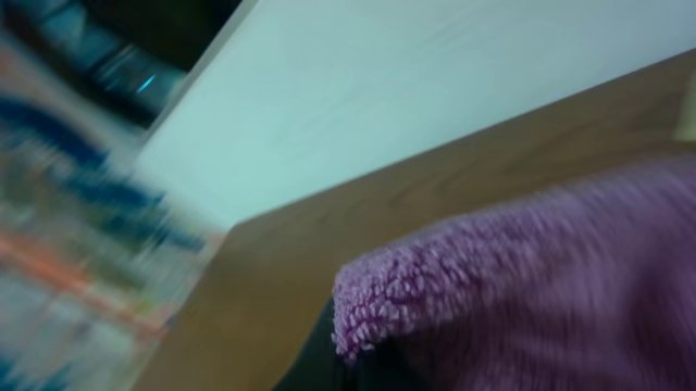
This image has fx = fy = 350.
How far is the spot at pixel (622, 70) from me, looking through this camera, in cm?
41.4 centimetres
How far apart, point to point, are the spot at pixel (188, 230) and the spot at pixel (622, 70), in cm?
131.5 centimetres
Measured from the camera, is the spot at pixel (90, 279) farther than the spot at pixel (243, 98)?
yes
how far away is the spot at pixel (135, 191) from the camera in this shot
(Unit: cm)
122.7 centimetres
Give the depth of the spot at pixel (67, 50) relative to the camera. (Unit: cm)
110.8 centimetres
